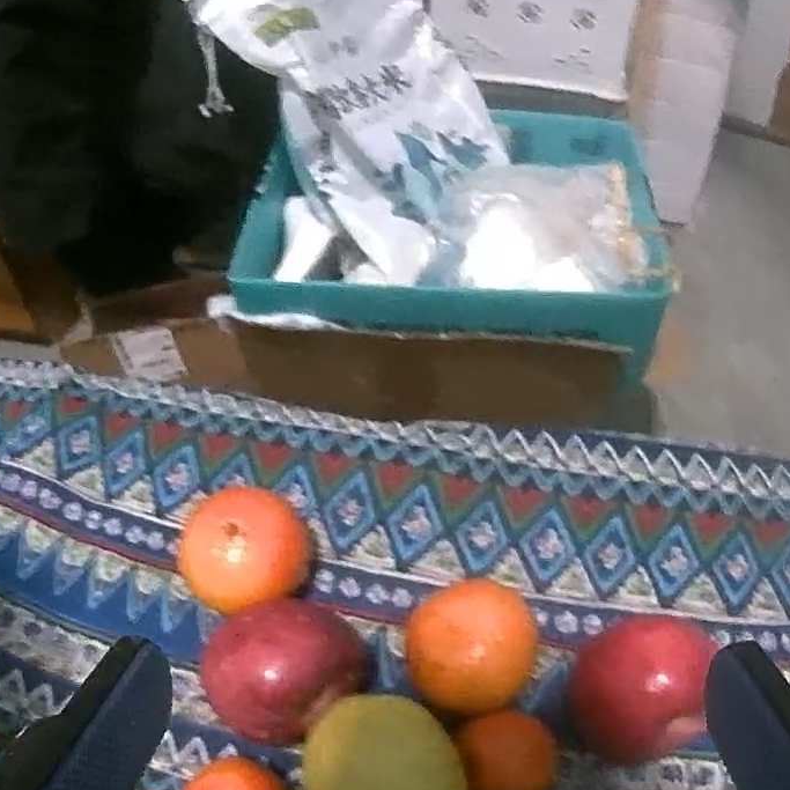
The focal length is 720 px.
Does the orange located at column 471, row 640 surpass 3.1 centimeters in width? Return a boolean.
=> True
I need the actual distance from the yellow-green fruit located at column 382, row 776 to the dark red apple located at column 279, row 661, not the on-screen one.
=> Approximately 6.5 centimeters
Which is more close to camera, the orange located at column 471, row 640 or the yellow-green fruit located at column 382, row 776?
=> The yellow-green fruit
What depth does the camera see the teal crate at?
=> Approximately 53.9 centimeters
